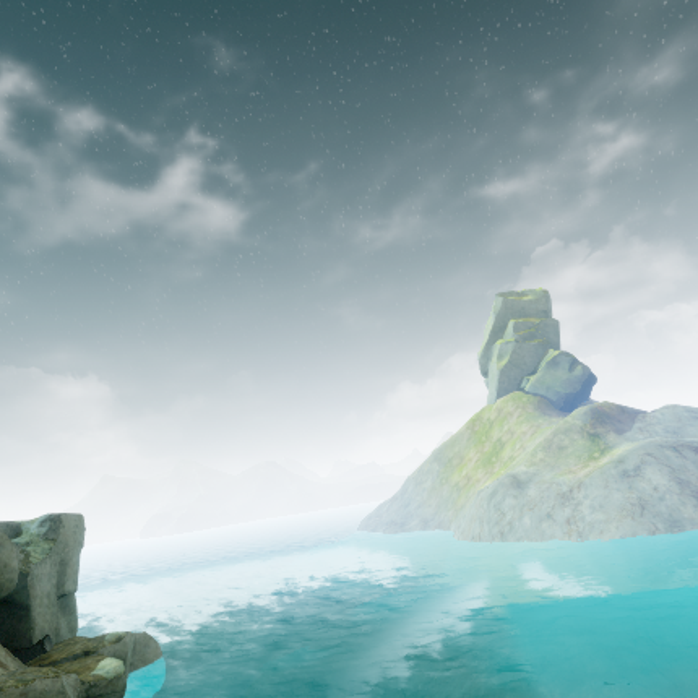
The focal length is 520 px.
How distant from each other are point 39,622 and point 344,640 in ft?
79.2

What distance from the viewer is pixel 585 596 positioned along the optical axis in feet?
85.5

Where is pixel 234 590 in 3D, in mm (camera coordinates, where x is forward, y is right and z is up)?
(57976, -13235, -27371)

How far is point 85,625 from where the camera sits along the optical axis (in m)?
57.1

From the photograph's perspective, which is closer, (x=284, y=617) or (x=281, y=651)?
(x=281, y=651)

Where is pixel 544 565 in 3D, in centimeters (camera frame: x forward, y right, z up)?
(3096, 1066, -1213)

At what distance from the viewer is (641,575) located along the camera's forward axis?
2629 cm

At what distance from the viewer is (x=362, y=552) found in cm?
5339

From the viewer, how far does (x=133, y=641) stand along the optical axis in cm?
1618

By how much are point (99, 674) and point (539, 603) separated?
2247 cm

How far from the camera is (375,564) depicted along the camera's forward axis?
50.4 meters

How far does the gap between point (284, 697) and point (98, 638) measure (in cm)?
1639

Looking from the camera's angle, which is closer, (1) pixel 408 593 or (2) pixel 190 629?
(1) pixel 408 593

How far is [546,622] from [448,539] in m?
21.7

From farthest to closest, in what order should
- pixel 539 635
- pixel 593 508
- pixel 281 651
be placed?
pixel 281 651
pixel 593 508
pixel 539 635

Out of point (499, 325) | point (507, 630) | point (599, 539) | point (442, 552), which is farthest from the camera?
point (499, 325)

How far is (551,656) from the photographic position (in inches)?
918

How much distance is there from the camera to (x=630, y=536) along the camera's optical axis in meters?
29.3

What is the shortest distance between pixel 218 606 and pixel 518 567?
35.3 meters

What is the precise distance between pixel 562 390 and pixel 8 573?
179 feet

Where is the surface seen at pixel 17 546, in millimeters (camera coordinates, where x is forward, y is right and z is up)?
(16759, -11570, -6887)

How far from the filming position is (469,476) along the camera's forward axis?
53988 mm
